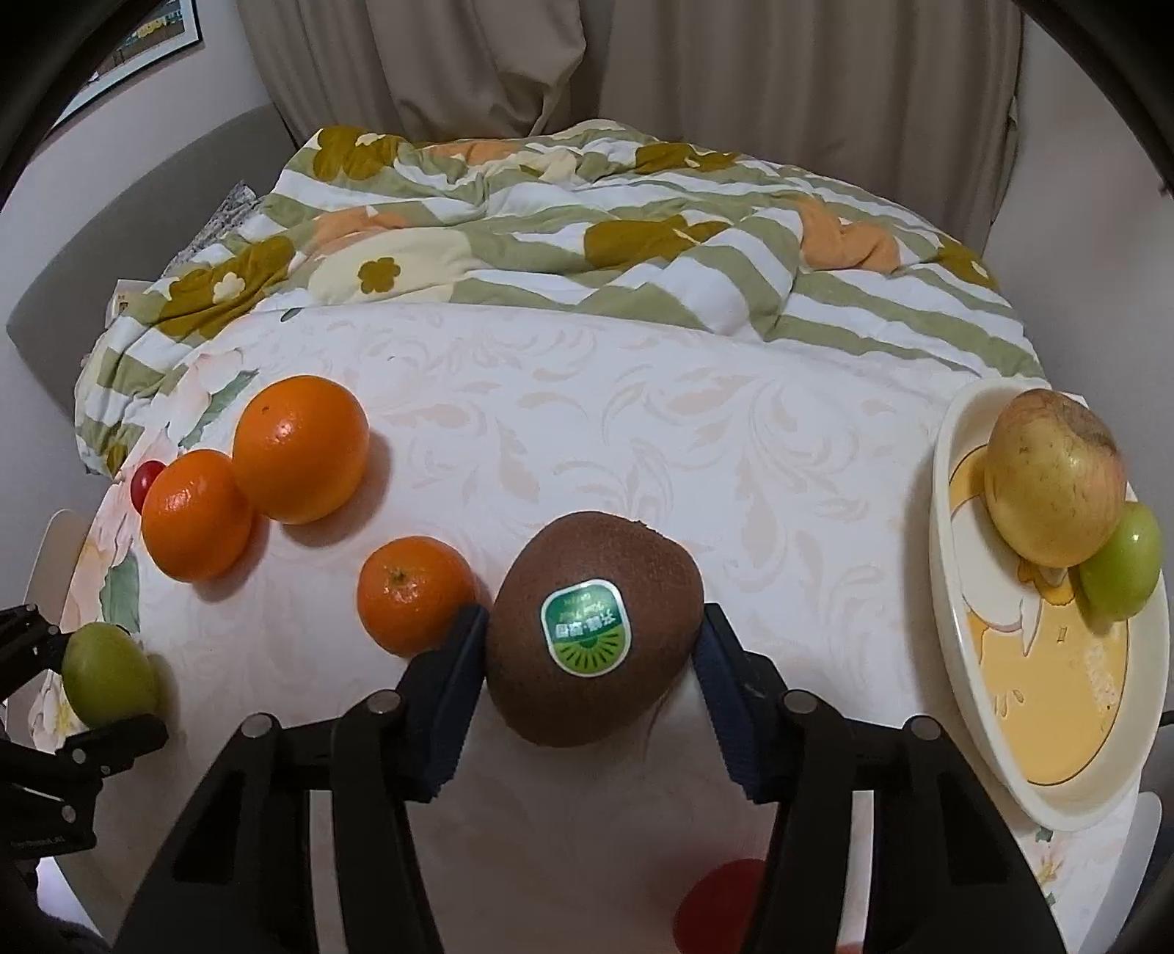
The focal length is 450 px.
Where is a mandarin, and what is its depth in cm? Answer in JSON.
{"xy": [414, 595], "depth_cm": 11.2}
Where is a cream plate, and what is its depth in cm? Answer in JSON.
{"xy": [954, 588], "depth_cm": 9.5}
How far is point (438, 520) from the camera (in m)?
0.156
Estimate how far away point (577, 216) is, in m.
0.572
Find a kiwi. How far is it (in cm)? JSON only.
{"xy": [593, 628], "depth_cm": 9.2}
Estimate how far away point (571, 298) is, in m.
0.506
